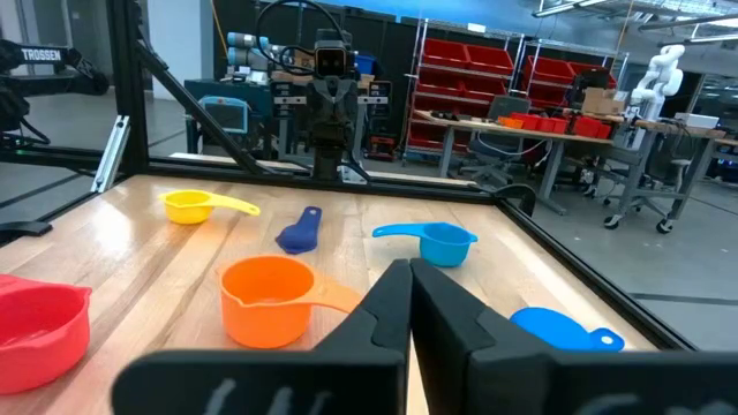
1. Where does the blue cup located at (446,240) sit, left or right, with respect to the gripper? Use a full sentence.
Horizontally, the blue cup located at (446,240) is offset from the gripper to the right.
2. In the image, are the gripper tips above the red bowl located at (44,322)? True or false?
True.
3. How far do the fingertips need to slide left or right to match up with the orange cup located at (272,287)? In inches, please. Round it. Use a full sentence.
To line the gripper up with the orange cup located at (272,287), it needs to move 4 inches left.
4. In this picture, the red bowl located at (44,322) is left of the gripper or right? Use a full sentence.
From the hand's current position, the red bowl located at (44,322) is to the left.
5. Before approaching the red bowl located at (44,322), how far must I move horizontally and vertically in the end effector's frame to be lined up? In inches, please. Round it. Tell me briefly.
The gripper should go 11 inches left and 5 inches down.
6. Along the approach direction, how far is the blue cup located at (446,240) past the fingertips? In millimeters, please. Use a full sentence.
The remaining forward travel before the fingers are even with the blue cup located at (446,240) is 379 millimeters.
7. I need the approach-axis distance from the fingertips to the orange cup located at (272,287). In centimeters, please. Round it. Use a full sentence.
Depth-wise, along the approach, the orange cup located at (272,287) lies in front of the fingers by 22 centimeters.
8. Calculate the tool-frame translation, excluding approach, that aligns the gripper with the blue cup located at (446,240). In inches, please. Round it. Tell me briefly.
The gripper should go 4 inches right and 7 inches down.
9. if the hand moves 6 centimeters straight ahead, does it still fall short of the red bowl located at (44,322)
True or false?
true
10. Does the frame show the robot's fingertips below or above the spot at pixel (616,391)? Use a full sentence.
In the frame, the robot's fingertips are above the spot at pixel (616,391).
